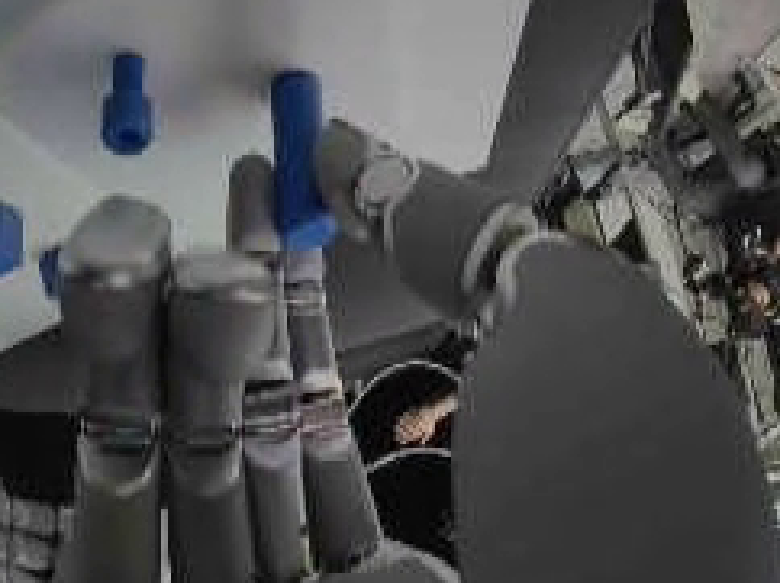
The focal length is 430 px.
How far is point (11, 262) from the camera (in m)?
0.115
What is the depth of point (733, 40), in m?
1.583
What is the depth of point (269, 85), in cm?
12.2
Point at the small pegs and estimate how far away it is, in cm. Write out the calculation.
Position in the image: (127, 101)
Edge pixels: (127, 53), (127, 156)
Apparent size = 156 - 53 = 103 px
True size ≈ 2.1 cm
Distance from the camera = focal length * true size / apparent size = 430 * 2.1 / 103 = 8.8 cm
